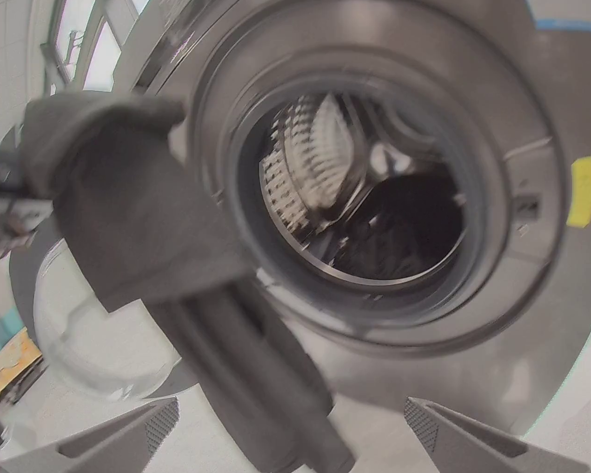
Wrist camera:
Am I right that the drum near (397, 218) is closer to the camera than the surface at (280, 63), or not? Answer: No.
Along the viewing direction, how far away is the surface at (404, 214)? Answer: 442 mm.
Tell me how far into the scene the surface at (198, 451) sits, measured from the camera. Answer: 472 mm.
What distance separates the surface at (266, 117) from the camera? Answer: 255 mm.
